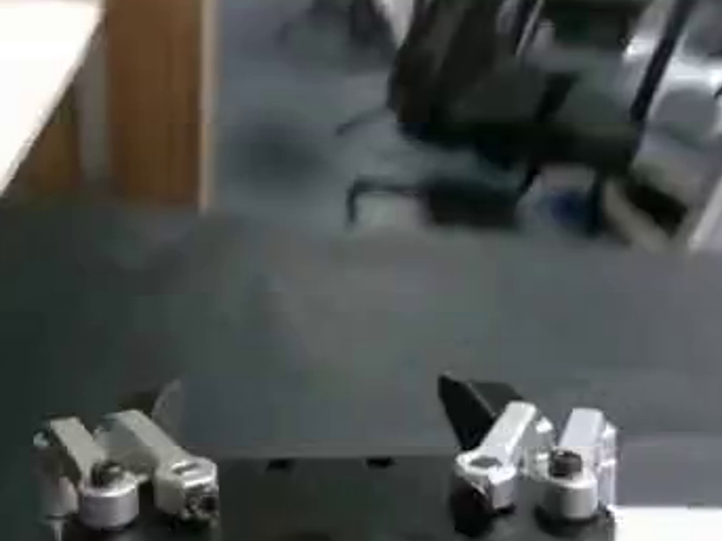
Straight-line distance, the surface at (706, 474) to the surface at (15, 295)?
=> 0.36 metres
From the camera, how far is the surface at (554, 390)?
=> Estimated at 0.38 metres.
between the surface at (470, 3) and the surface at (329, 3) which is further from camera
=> The surface at (329, 3), I'd say.
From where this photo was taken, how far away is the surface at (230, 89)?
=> It's roughly 2.70 metres from the lens.
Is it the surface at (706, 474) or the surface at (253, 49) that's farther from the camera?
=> The surface at (253, 49), I'd say.
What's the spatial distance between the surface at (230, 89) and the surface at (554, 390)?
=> The distance is about 2.53 metres.
